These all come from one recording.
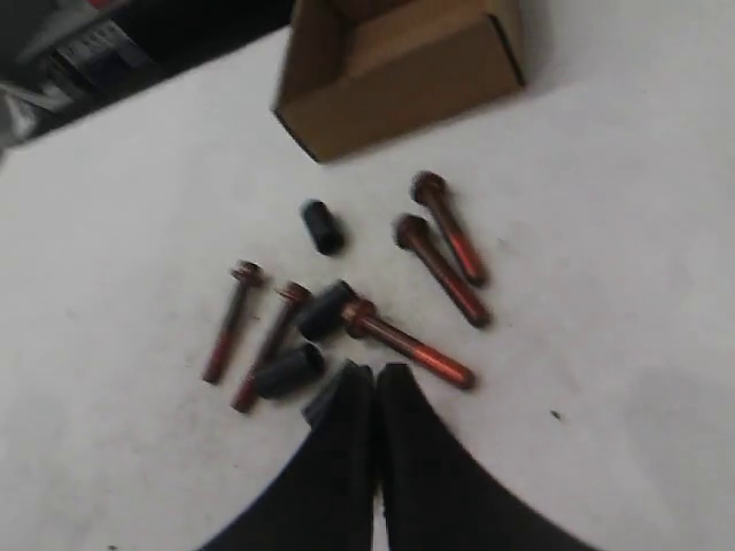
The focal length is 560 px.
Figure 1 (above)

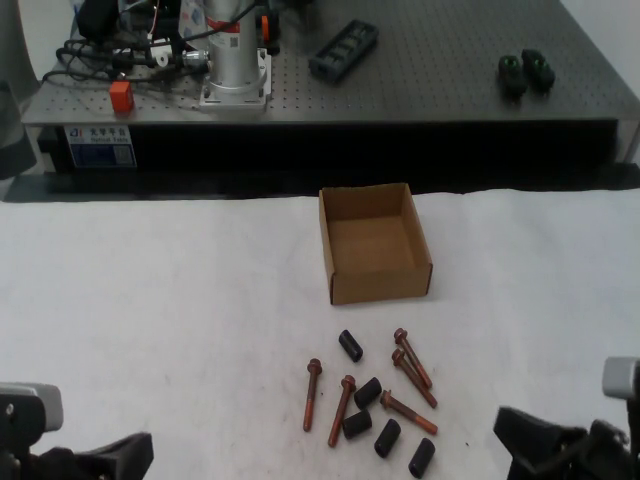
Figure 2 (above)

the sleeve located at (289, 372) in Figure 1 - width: 20 mm
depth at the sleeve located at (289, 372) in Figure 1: 281 mm
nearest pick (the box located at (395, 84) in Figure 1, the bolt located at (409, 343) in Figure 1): the bolt
